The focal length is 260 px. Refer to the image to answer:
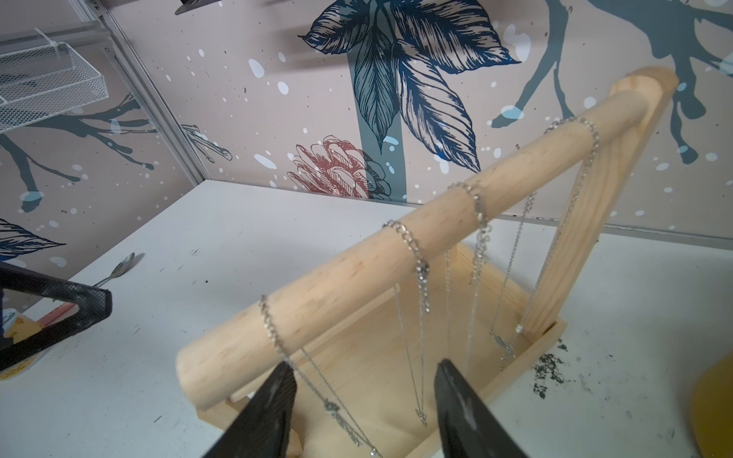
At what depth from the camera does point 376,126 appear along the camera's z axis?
18.64 inches

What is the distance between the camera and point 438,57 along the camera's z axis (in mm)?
370

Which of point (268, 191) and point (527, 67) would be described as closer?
point (527, 67)

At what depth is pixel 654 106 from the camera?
0.13m

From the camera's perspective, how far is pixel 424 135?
44.6 cm

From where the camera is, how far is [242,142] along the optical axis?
0.64 metres

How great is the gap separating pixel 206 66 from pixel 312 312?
659mm

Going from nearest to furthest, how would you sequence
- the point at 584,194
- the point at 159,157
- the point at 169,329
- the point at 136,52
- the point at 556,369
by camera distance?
1. the point at 584,194
2. the point at 556,369
3. the point at 169,329
4. the point at 136,52
5. the point at 159,157

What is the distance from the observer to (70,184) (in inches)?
21.75

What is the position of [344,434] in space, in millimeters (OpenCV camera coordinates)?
(-20, 193, 256)

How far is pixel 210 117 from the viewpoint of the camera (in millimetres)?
630

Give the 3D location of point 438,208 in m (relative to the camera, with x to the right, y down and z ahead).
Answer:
(0.028, -0.006, 0.096)

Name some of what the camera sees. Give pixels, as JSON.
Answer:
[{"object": "necklace", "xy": [278, 341]}]

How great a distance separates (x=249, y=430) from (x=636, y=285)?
0.44 meters

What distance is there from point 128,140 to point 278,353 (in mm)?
816

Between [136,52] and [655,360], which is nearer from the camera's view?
[655,360]

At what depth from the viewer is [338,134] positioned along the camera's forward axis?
1.693ft

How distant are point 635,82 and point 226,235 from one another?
0.59 m
